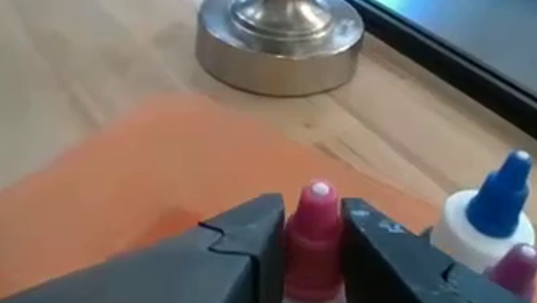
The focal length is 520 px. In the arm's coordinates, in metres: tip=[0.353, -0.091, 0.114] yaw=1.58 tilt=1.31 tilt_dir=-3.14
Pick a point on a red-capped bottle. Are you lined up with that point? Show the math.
Red-capped bottle: at (309, 271)
Spot straight below the gripper: (318, 216)
Gap right in the image ≈ -0.002 m
Gap up in the image ≈ -0.015 m
Image right, in the arm's axes = (cos(yaw), sin(yaw)) = (cos(1.58), sin(1.58)) = (-0.009, 1.000)
Image up, in the arm's axes = (-sin(yaw), cos(yaw)) = (-1.000, -0.009)
Move = gap right × image right + gap up × image up = -0.002 × (-0.009, 1.000) + (-0.015) × (-1.000, -0.009) = (0.015, -0.002) m
Target = tip + move = (0.353, -0.091) + (0.015, -0.002) = (0.368, -0.093) m
Distance to move = √(0.015² + (-0.002)²) = 0.015 m
Lined up (within 0.02 m)? 0.015 < 0.02, so yes
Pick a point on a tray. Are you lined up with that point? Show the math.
Tray: at (91, 216)
Spot straight below the gripper: (318, 216)
Gap right in the image ≈ -0.097 m
Gap up in the image ≈ 0.108 m
Image right, in the arm's axes = (cos(yaw), sin(yaw)) = (cos(1.58), sin(1.58)) = (-0.009, 1.000)
Image up, in the arm's axes = (-sin(yaw), cos(yaw)) = (-1.000, -0.009)
Move = gap right × image right + gap up × image up = -0.097 × (-0.009, 1.000) + 0.108 × (-1.000, -0.009) = (-0.107, -0.098) m
Target = tip + move = (0.353, -0.091) + (-0.107, -0.098) = (0.246, -0.189) m
Distance to move = √((-0.107)² + (-0.098)²) = 0.145 m
Lined up (within 0.02 m)? 0.145 ≥ 0.02, so no
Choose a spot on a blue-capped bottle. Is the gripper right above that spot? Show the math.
Blue-capped bottle: at (489, 216)
Spot straight below the gripper: (318, 216)
Gap right in the image ≈ 0.053 m
Gap up in the image ≈ 0.027 m
Image right, in the arm's axes = (cos(yaw), sin(yaw)) = (cos(1.58), sin(1.58)) = (-0.009, 1.000)
Image up, in the arm's axes = (-sin(yaw), cos(yaw)) = (-1.000, -0.009)
Move = gap right × image right + gap up × image up = 0.053 × (-0.009, 1.000) + 0.027 × (-1.000, -0.009) = (-0.027, 0.053) m
Target = tip + move = (0.353, -0.091) + (-0.027, 0.053) = (0.326, -0.038) m
Distance to move = √((-0.027)² + 0.053²) = 0.059 m
Lined up (within 0.02 m)? 0.059 ≥ 0.02, so no
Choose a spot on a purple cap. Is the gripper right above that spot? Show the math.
Purple cap: at (517, 270)
Spot straight below the gripper: (318, 216)
Gap right in the image ≈ 0.058 m
Gap up in the image ≈ 0.013 m, ignoring height (the point only appears below the landing spot because of the viewpoint)
Image right, in the arm's axes = (cos(yaw), sin(yaw)) = (cos(1.58), sin(1.58)) = (-0.009, 1.000)
Image up, in the arm's axes = (-sin(yaw), cos(yaw)) = (-1.000, -0.009)
Move = gap right × image right + gap up × image up = 0.058 × (-0.009, 1.000) + 0.013 × (-1.000, -0.009) = (-0.014, 0.058) m
Target = tip + move = (0.353, -0.091) + (-0.014, 0.058) = (0.339, -0.033) m
Distance to move = √((-0.014)² + 0.058²) = 0.060 m
Lined up (within 0.02 m)? 0.060 ≥ 0.02, so no
